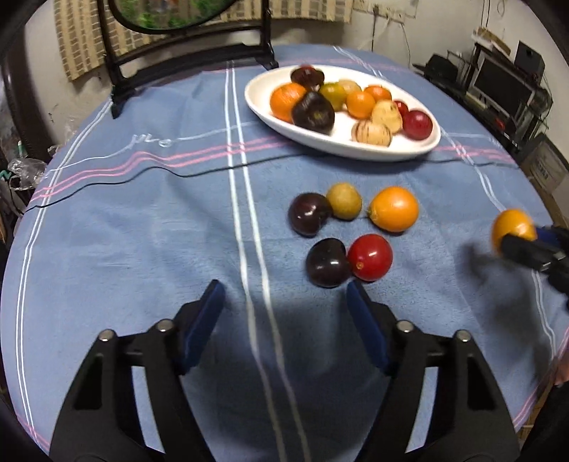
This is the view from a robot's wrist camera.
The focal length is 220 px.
Which 3D move takes the orange fruit located at x=394, y=210 to the white oval plate located at x=338, y=143, stated as camera left/right, up/down and forward/back distances?
Answer: left: 0.034 m, up: 0.056 m, forward: 0.023 m
From the orange fruit located at x=394, y=210, in which camera directions and by how much does the dark purple fruit located at x=311, y=209 lie? Left/right, up/down, forward/back please.
Answer: left: 0.060 m, up: 0.000 m, forward: 0.005 m
Using the red fruit located at x=370, y=255 as the anchor, which vertical direction in the image is the white oval plate located at x=338, y=143? Answer up or down.
Answer: up
Is the 0.05 m opening of the gripper too small for the dark purple fruit located at x=311, y=209? Yes or no?
Answer: no
